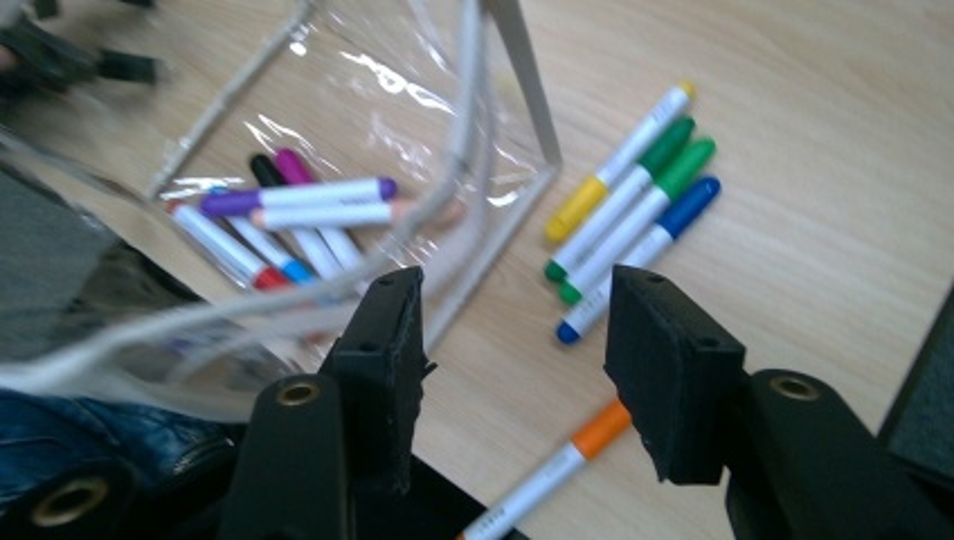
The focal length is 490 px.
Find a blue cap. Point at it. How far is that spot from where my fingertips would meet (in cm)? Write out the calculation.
Where the fingertips would meet: at (514, 298), depth ~ 11.2 cm
Blue cap: at (678, 219), depth ~ 29.2 cm
Ahead = object depth - fingertip depth = 29.2 - 11.2 = 18.0 cm
Right of the fingertips ~ 11.2 cm
Down from the fingertips ~ -3.7 cm
Total distance = sqrt(ahead**2 + right**2 + down**2) = sqrt(18.0**2 + 11.2**2 + (-3.7)**2) = 21.5 cm
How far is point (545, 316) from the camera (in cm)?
30.5
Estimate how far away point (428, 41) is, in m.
0.363
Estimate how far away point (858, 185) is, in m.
0.296
